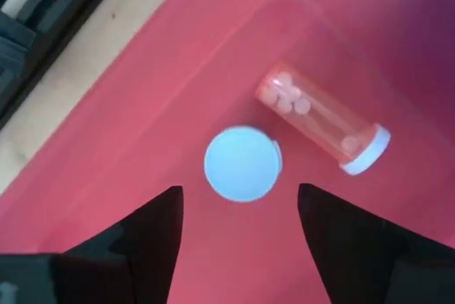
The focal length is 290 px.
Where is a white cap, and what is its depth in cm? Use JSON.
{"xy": [367, 157], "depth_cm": 12.6}
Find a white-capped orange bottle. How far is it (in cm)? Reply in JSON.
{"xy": [354, 139], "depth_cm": 13.4}
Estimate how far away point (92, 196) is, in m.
0.183
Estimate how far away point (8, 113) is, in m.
0.179
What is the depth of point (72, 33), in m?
0.165
